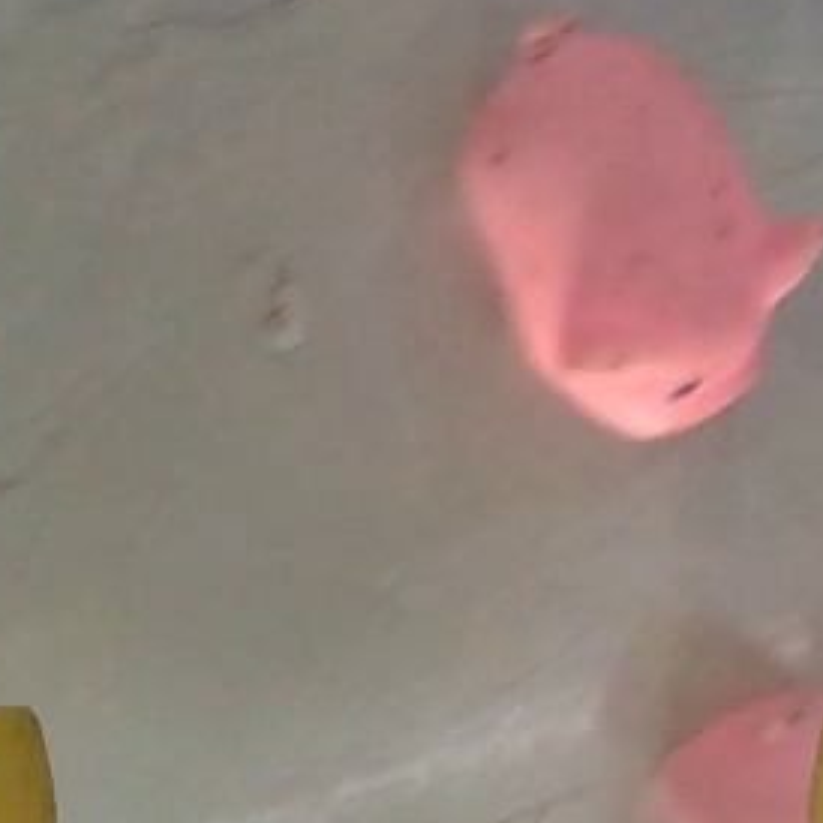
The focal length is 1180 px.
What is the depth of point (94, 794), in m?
0.140
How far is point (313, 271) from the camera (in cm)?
14.3
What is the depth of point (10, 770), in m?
0.085
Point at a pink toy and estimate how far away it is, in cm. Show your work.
Pixel: (641, 262)
Edges: (488, 99), (758, 369)
Apparent size = √((758 - 488)² + (369 - 99)²) = 382 px
Real size ≈ 4.3 cm
Distance from the camera = focal length · real size / apparent size = 1180 · 4.3 / 382 = 13.3 cm
